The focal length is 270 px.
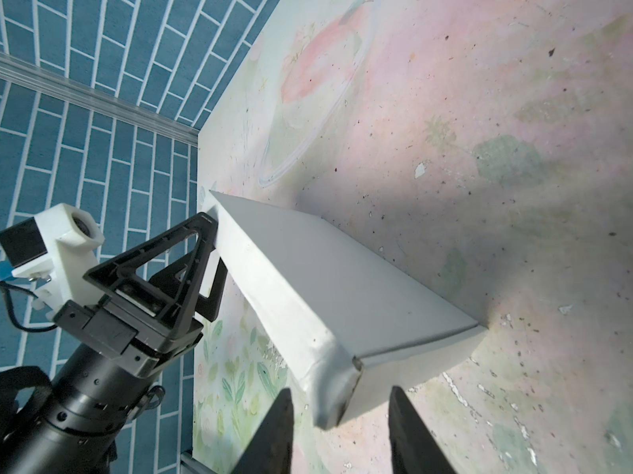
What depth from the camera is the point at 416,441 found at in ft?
0.21

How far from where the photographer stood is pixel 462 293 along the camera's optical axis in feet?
0.62

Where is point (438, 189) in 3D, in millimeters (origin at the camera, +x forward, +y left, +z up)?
(213, -101, 36)

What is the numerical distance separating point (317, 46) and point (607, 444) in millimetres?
453

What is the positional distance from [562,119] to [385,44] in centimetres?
18.9

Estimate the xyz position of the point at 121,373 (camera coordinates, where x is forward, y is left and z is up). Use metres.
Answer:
(0.192, 0.133, -0.088)

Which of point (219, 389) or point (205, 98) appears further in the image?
point (205, 98)

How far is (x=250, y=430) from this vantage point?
0.38 m

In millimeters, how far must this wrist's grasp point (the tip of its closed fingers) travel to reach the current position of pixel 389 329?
41

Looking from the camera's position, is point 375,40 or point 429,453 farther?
point 375,40

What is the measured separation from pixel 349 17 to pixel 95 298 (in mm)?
377

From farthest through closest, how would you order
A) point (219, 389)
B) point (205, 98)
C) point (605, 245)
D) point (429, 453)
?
point (205, 98) → point (219, 389) → point (605, 245) → point (429, 453)

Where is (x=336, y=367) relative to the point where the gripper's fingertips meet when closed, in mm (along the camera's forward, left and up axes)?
(4, -1, 10)

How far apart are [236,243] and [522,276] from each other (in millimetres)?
186

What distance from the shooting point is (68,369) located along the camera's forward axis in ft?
0.63

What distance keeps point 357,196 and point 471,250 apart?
12.7cm

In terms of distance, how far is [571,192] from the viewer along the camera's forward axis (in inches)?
5.88

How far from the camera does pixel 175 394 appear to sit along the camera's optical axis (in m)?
0.60

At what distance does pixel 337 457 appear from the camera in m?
0.26

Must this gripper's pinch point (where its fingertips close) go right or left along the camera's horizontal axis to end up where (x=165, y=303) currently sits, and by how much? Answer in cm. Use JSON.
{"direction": "left", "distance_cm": 10.7}

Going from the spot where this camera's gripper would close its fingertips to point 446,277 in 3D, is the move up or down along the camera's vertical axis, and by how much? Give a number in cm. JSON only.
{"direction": "up", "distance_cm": 2.5}

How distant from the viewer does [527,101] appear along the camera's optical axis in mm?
174

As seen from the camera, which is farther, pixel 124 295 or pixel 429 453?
pixel 124 295

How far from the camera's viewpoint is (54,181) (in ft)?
1.92

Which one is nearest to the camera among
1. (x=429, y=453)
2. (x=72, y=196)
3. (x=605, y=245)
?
(x=429, y=453)

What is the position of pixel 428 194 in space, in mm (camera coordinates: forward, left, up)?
(220, -95, 33)

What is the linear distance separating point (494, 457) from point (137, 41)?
0.79 m
